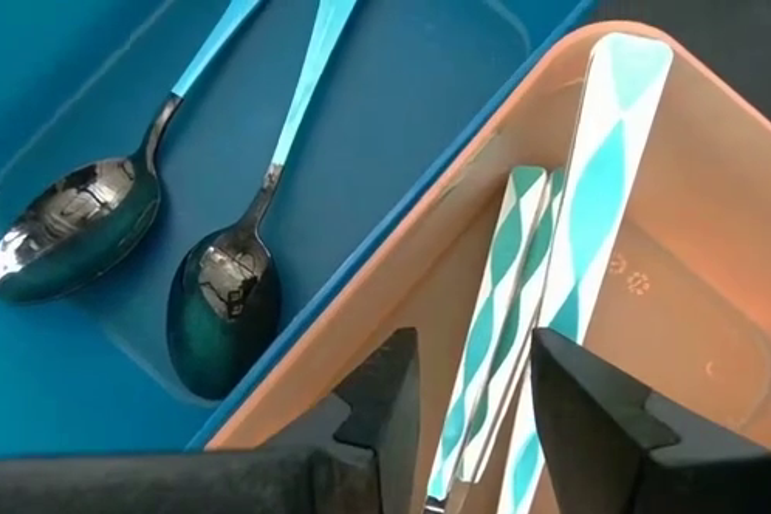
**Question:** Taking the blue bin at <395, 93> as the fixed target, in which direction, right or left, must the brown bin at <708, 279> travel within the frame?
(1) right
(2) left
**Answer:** (2)

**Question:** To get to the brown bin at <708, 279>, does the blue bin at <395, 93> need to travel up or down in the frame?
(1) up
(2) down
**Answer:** (2)

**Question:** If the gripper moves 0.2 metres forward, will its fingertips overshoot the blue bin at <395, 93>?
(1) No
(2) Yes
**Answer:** (2)

